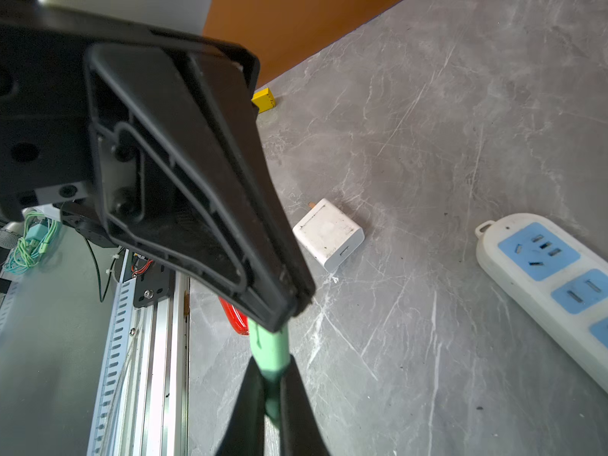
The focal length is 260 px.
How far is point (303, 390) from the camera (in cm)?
7.5
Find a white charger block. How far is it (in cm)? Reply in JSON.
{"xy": [327, 233], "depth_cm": 26.9}
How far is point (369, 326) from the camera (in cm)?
24.2
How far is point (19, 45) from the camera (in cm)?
5.8
